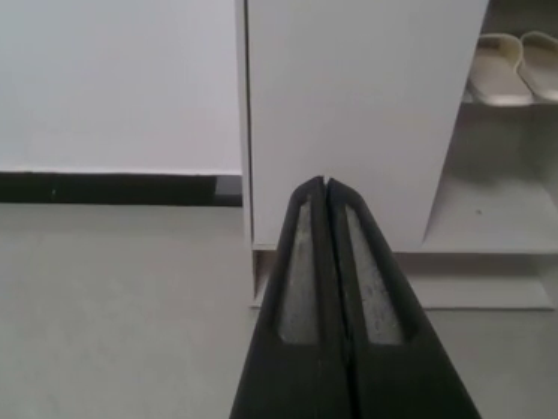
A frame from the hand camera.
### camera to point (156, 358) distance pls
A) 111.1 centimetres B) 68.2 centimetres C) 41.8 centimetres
B) 68.2 centimetres

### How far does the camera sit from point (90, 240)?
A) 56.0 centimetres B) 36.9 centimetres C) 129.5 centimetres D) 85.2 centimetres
D) 85.2 centimetres

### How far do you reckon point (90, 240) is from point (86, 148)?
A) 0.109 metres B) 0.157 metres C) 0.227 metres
B) 0.157 metres

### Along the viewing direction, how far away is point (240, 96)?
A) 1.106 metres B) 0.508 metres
B) 0.508 metres

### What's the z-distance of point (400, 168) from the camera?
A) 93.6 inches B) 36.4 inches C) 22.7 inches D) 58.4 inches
C) 22.7 inches

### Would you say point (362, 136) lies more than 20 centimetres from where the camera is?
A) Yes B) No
A) Yes

